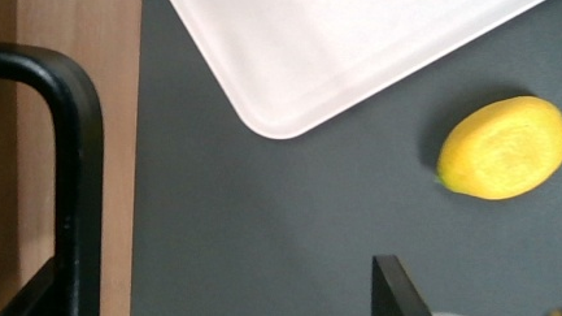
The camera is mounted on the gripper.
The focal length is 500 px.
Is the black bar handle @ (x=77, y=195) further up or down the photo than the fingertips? up
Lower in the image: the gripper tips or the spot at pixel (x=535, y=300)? the spot at pixel (x=535, y=300)
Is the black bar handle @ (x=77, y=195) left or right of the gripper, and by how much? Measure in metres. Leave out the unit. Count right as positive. -0.032
